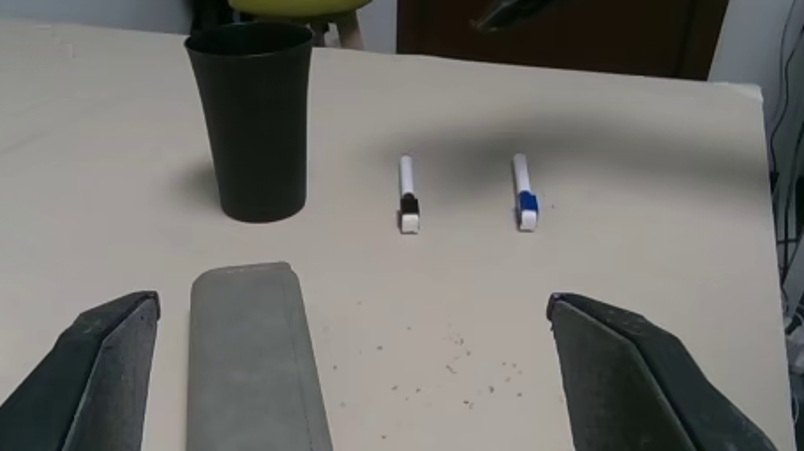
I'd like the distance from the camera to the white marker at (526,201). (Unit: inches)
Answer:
17.9 in.
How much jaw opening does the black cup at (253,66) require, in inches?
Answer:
2.5 in
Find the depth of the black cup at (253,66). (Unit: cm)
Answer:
Maybe 40.0 cm.
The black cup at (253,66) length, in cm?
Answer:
13.3 cm or so.
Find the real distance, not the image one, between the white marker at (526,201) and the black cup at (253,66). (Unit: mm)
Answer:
Estimated: 198 mm.
